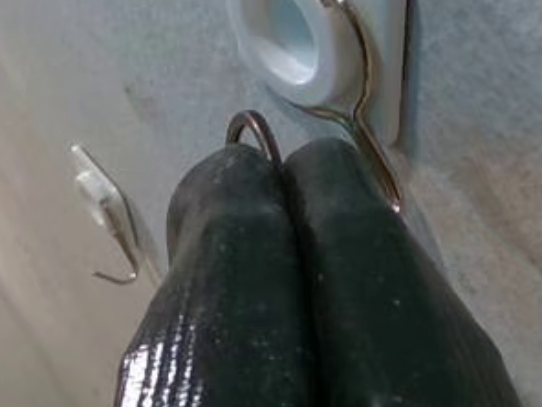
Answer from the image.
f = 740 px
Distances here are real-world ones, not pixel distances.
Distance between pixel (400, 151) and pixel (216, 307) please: ~7.1 centimetres
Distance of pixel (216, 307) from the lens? ~6.4 centimetres
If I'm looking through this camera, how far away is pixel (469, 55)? ~10.2 centimetres
